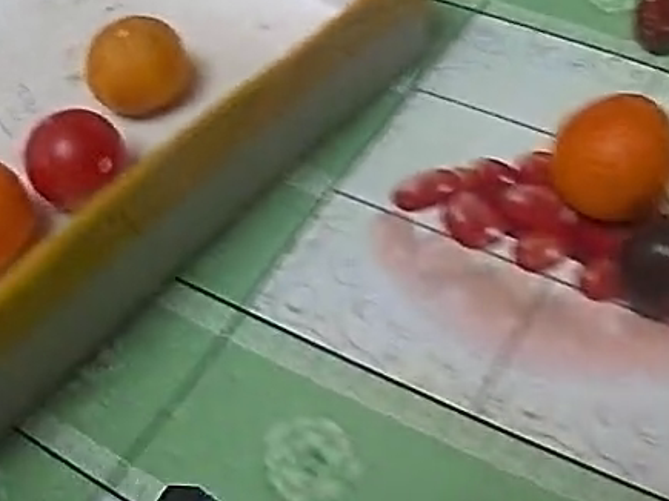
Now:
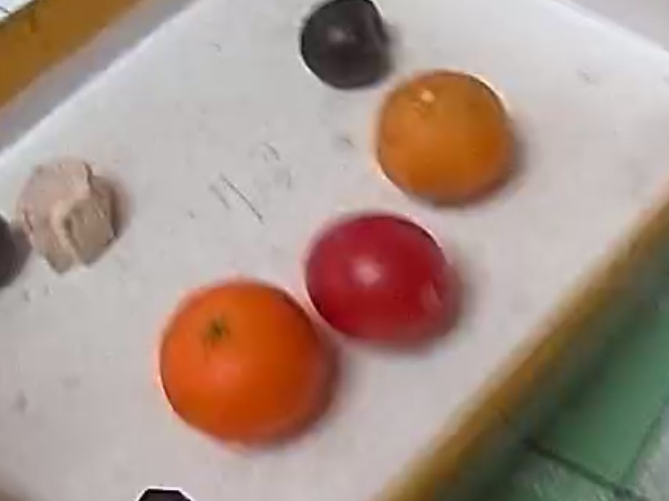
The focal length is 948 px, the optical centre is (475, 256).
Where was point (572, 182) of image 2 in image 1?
hidden
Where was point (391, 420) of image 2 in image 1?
hidden
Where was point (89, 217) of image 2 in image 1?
out of view
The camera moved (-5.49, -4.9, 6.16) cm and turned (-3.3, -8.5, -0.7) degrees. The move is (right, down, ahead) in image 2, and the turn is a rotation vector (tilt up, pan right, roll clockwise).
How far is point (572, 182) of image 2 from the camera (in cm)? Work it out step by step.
In image 1: hidden, so can't triangulate
Depth ~ 23.3 cm
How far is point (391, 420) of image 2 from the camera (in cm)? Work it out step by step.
In image 1: hidden, so can't triangulate
Depth ~ 20.0 cm
